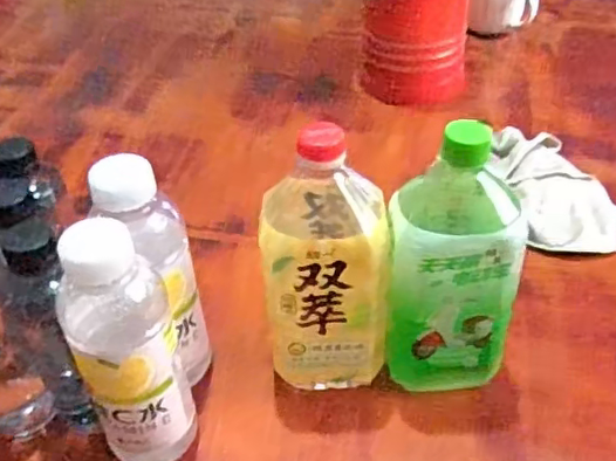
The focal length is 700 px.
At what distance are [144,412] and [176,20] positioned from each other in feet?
2.655

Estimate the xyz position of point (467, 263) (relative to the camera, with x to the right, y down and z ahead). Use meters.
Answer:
(0.104, 0.022, 0.451)

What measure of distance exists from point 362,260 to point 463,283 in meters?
0.070

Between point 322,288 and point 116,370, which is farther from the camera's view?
point 322,288

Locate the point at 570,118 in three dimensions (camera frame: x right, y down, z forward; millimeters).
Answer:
(319, -135, 843)

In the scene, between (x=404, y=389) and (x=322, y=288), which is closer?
(x=322, y=288)

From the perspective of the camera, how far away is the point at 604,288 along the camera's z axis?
2.009 ft

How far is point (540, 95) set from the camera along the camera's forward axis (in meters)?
0.888

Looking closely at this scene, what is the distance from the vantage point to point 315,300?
478 mm

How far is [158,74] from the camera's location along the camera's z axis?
976 millimetres

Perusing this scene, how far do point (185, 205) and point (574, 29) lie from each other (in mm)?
640

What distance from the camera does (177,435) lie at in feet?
1.596

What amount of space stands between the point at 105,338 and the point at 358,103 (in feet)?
1.780

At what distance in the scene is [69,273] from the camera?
404mm

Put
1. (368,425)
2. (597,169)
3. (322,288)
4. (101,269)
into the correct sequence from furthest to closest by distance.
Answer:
(597,169)
(368,425)
(322,288)
(101,269)

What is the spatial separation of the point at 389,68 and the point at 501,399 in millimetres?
448

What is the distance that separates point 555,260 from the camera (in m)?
0.648

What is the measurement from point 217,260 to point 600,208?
375 millimetres

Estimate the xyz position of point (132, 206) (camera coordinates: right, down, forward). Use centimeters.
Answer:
(-11.2, -1.5, 45.0)

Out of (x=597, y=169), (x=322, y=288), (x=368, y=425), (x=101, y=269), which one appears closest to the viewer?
(x=101, y=269)

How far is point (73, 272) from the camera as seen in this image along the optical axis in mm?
403

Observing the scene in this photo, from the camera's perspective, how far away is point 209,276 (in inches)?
25.99

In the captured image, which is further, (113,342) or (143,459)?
(143,459)
